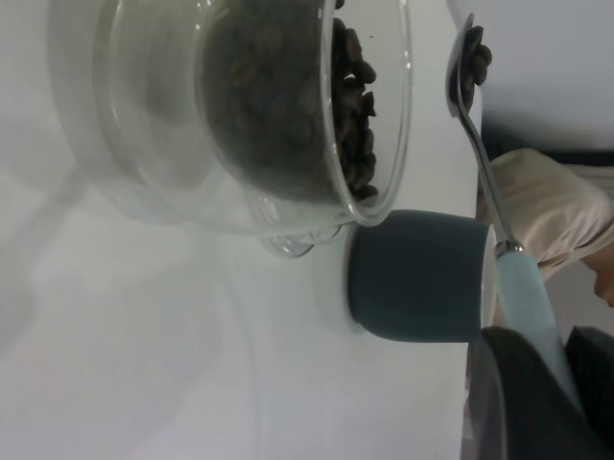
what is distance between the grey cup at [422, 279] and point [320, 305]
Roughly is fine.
65 millimetres.
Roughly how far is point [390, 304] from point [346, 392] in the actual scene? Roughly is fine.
88 millimetres.
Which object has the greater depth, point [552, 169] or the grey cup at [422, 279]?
Point [552, 169].
